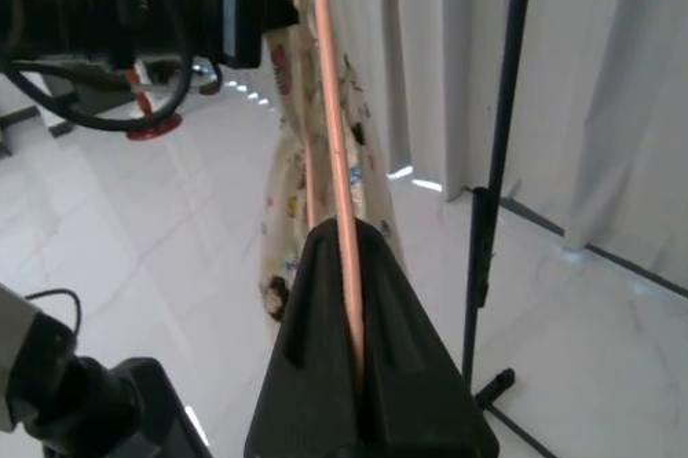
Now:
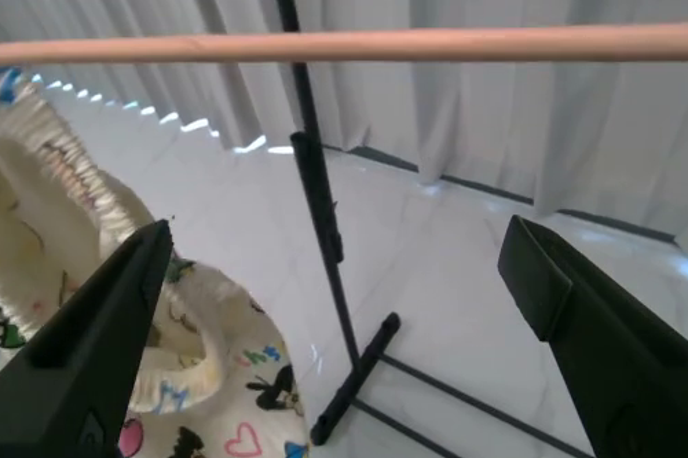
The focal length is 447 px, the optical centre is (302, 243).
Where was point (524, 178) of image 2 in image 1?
[687, 269]
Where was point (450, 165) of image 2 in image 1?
[601, 237]
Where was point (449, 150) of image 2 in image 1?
[604, 222]
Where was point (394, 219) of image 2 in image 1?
[527, 277]
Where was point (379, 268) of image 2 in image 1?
[502, 321]
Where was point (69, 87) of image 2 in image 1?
[243, 88]
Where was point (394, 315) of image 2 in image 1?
[510, 371]
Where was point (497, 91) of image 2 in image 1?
[676, 174]
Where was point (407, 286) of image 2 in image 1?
[529, 346]
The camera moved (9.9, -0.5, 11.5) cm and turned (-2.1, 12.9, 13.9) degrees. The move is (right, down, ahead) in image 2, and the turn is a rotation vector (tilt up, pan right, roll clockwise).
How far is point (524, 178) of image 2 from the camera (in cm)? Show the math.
In image 1: (687, 269)
Lens distortion: too large to triangulate
Estimated depth ≈ 141.1 cm
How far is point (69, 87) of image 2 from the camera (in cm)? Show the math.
In image 1: (243, 88)
Lens distortion: small
Without the rotation = (243, 88) rotated by (2.1, -12.9, -13.9) degrees = (93, 91)
Parallax in x = 93 - 69 = 24 px
Pixels from centre = 93 - 302 = -209 px
Depth = (focal length * move right - pixels from centre * move ahead) / parallax = (447 * 9.9 - (-209) * 11.5) / 24 = (4425.3 - (-2403.5)) / 24 = 6828.8 / 24 = 284.5 cm
